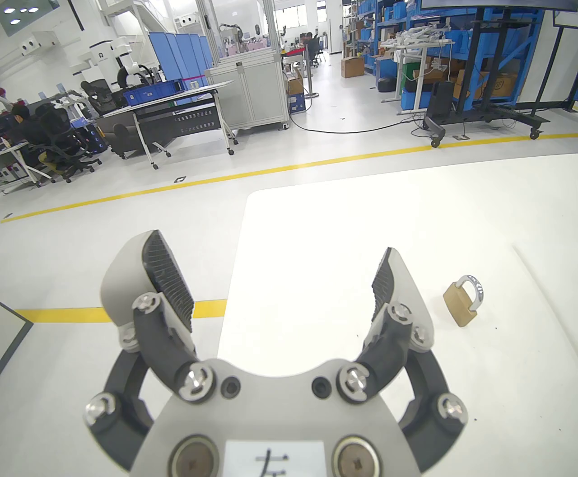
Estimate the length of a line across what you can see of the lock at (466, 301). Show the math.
Actual size ≈ 4.3 cm
Edges: (454, 282), (476, 315)
Size in pixels = √((476 - 454)² + (315 - 282)²) = 40 px
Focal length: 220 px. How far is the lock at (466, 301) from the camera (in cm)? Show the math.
Depth = focal length × actual size / size in pixels = 220 × 4.3 / 40 = 23.6 cm
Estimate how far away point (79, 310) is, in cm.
128.4
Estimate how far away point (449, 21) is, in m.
2.579
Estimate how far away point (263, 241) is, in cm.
41.1
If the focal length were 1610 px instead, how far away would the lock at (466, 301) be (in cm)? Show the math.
Depth = focal length × actual size / size in pixels = 1610 × 4.3 / 40 = 173.1 cm
